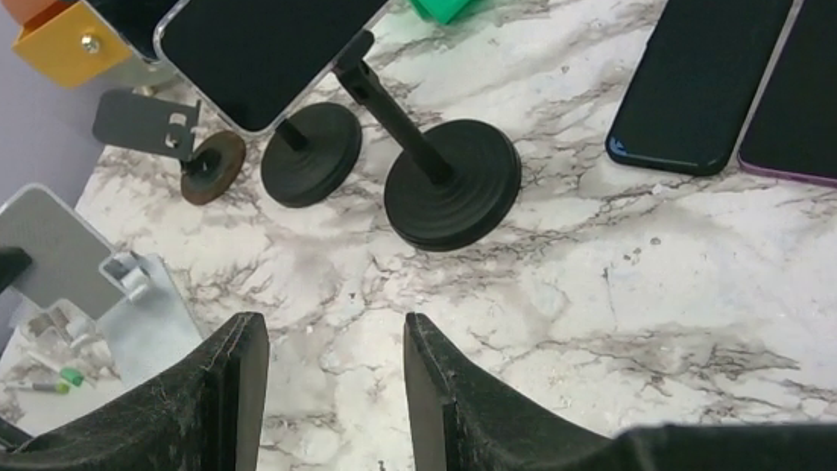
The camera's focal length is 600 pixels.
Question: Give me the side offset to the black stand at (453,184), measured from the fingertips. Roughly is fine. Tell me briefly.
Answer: For the black stand at (453,184): 82 mm to the right.

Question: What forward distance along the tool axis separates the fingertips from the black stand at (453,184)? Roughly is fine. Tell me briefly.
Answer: About 249 mm, forward only.

